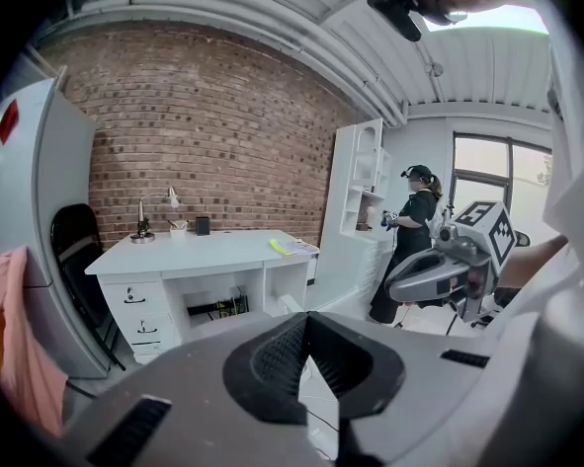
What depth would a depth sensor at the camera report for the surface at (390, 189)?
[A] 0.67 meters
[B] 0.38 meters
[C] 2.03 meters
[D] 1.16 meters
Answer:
C
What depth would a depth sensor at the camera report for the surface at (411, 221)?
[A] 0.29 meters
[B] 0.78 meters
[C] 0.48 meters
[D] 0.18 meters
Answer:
B
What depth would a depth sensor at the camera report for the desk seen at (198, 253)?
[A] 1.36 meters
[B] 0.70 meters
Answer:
B
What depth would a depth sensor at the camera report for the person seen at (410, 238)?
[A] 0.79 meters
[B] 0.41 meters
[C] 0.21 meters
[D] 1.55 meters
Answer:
A
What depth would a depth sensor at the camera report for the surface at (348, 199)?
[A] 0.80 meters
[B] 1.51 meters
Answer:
B
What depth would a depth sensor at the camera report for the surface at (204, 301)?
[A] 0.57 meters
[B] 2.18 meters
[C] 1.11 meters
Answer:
C
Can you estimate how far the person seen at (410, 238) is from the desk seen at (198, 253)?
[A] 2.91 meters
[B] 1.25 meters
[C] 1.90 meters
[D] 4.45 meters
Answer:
B
